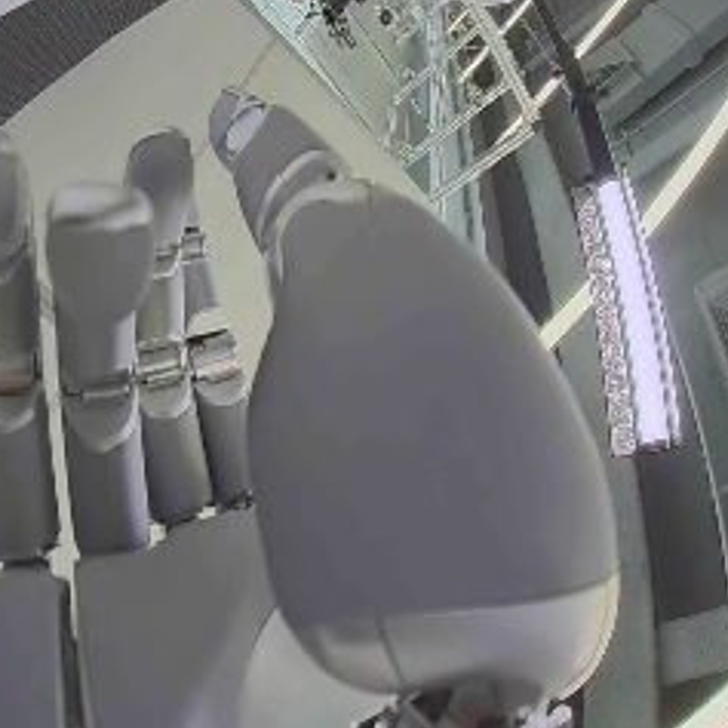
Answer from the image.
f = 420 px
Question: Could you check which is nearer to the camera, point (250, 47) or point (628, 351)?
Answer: In the depth comparison of point (250, 47) and point (628, 351), the closer one is point (628, 351).

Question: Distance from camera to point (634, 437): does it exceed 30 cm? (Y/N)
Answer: Y

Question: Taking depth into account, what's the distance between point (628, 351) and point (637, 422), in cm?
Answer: As the crow flies, point (628, 351) to point (637, 422) is 8.8 cm.

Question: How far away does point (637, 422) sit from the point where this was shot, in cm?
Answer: The depth at point (637, 422) is 57.7 cm.

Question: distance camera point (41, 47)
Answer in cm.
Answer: Point (41, 47) is at a depth of 25.2 cm.

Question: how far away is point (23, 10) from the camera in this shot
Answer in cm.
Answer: As far as I can tell, point (23, 10) is 18.7 cm from the camera.

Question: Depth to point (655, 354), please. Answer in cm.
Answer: Measured from the camera, point (655, 354) is 57.4 cm away.

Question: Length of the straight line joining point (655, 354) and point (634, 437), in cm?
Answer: The Euclidean distance from point (655, 354) to point (634, 437) measures 10.5 cm.

